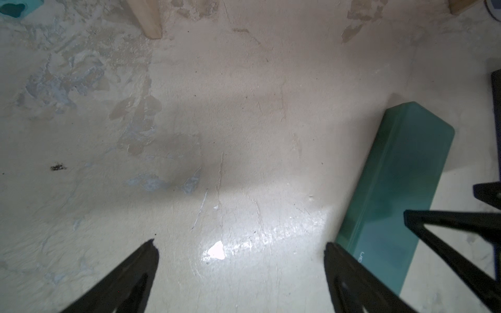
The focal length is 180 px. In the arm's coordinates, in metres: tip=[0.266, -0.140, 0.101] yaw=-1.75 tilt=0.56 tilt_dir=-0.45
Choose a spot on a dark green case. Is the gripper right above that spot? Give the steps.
Dark green case: pixel (411, 146)
Spot straight below the gripper: (228, 210)
Offset right in the image ≈ 0.197 m
Offset up in the image ≈ 0.061 m
Image right, in the arm's axes = (cos(yaw), sin(yaw)) = (cos(-1.75), sin(-1.75)) = (-0.178, -0.984)
Image up, in the arm's axes = (-sin(yaw), cos(yaw)) = (0.984, -0.178)
Move = offset right * image right + offset up * image up = 0.197 * (-0.178, -0.984) + 0.061 * (0.984, -0.178) = (0.025, -0.205) m
Target = tip + move = (0.266, -0.140) + (0.025, -0.205) = (0.291, -0.345) m
Distance to move = sqrt(0.025^2 + (-0.205)^2) = 0.207 m
Lined up (within 0.02 m)? 0.207 >= 0.02, so no
